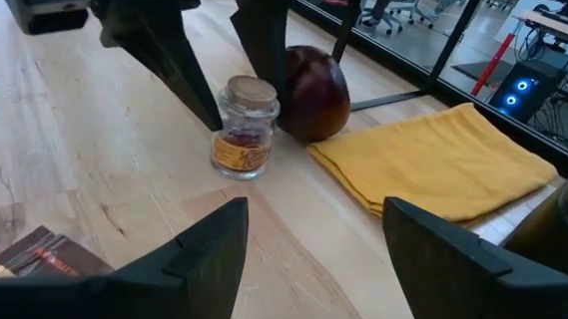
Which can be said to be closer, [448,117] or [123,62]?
[123,62]

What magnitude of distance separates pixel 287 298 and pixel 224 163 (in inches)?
3.70

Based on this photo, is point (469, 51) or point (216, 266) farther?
point (469, 51)

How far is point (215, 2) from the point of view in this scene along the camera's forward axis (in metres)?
0.512

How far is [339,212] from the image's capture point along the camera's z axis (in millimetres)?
216

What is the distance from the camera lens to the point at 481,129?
1.133 ft

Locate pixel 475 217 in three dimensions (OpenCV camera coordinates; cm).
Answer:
(14.0, 4.2, 23.2)

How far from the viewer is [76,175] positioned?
0.623ft

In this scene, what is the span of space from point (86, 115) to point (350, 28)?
210mm

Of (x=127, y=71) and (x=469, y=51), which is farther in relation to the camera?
(x=469, y=51)

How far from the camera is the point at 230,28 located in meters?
0.437

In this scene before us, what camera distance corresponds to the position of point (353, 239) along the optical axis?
0.657 feet

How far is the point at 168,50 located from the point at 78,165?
93 mm

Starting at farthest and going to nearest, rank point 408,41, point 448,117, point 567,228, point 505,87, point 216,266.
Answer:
point 408,41
point 505,87
point 448,117
point 567,228
point 216,266

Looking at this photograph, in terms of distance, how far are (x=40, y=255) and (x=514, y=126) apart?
42.4 centimetres

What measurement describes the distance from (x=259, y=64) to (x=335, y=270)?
14.2 cm

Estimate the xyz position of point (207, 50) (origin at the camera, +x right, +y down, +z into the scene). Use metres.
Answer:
(-0.087, -0.124, 0.367)

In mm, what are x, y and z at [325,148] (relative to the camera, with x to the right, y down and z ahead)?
(34, -9, 261)

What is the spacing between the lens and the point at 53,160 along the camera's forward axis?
194 mm

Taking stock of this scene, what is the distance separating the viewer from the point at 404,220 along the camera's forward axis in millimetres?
91

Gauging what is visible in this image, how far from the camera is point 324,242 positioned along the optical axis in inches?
7.62

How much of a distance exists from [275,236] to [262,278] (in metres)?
0.028

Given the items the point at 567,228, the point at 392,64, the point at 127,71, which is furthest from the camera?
the point at 392,64
